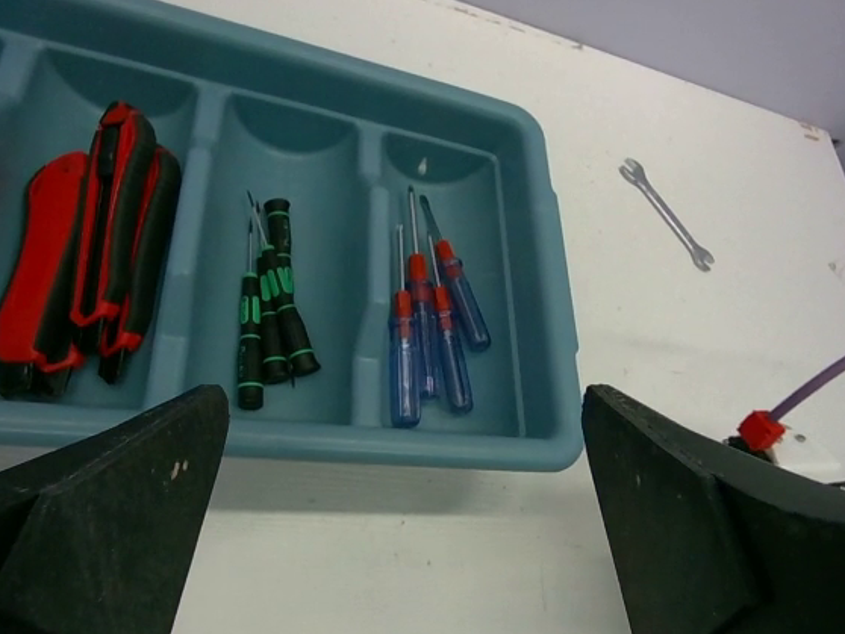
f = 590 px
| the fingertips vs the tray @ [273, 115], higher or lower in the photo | Lower. |
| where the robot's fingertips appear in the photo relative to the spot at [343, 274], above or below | Below. |
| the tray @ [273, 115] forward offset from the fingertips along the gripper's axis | 330 millimeters. |
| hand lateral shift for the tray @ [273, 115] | Left 111 millimeters. |
